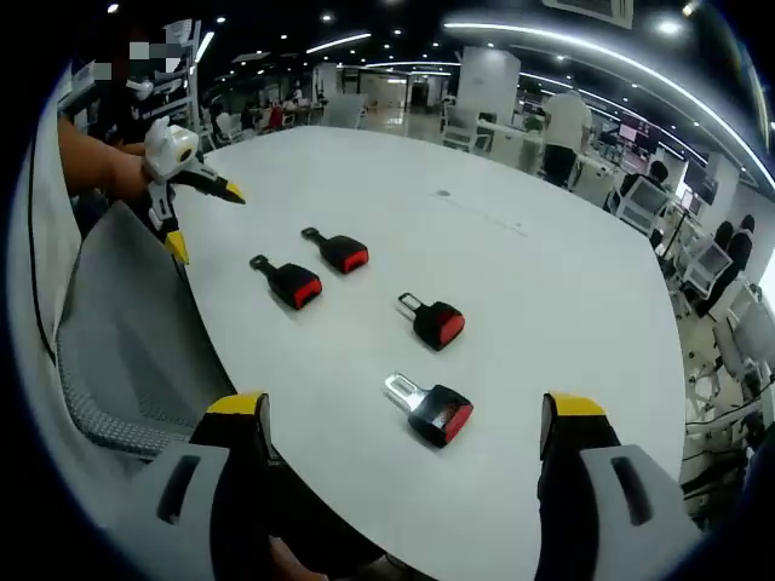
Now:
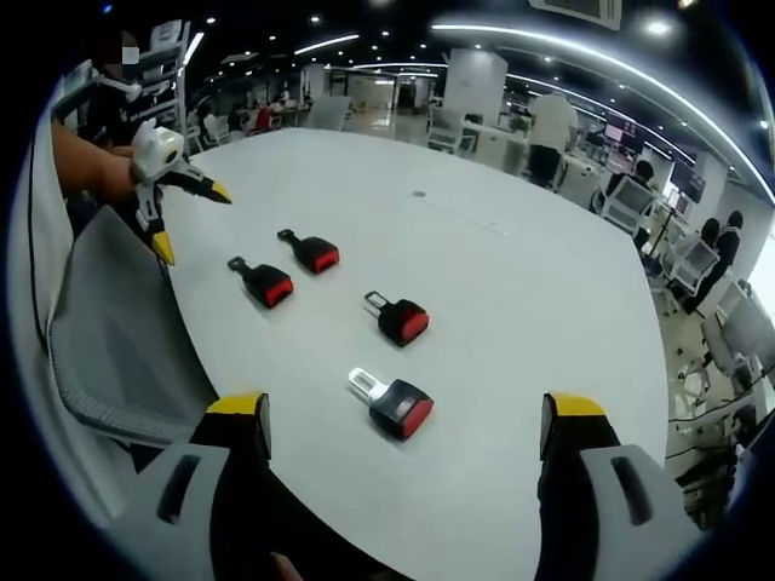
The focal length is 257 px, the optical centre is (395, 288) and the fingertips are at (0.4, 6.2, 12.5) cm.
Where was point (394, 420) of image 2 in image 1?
[437, 426]
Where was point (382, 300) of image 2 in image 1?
[416, 302]
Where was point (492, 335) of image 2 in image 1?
[524, 334]
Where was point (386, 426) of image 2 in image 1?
[426, 433]
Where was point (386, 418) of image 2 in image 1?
[428, 424]
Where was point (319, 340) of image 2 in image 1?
[352, 344]
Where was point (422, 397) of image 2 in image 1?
[462, 402]
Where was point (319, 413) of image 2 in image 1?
[357, 422]
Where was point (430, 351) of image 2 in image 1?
[467, 355]
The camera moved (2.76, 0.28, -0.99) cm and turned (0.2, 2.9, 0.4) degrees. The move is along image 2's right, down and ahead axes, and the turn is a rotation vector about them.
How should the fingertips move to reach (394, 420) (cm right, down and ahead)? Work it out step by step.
In image 1: (437, 426)
Lens distortion: too large to triangulate
Estimated depth ≈ 21.5 cm
Right of the camera ≈ -0.1 cm
Down from the camera ≈ 12.2 cm
Offset = (right, down, depth) - fingertips = (-0.1, 12.2, 21.5) - (0.4, 6.2, 12.5) = (-0.5, 6.0, 9.0) cm
Would closing now pinch that exact spot? no
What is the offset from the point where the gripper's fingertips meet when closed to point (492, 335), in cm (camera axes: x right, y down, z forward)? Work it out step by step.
In image 1: (524, 334)
Lens distortion: too large to triangulate
Estimated depth ≈ 33.7 cm
Right of the camera ≈ 13.5 cm
Down from the camera ≈ 6.7 cm
Offset = (right, down, depth) - fingertips = (13.5, 6.7, 33.7) - (0.4, 6.2, 12.5) = (13.1, 0.5, 21.2) cm
Would closing now pinch that exact spot? no
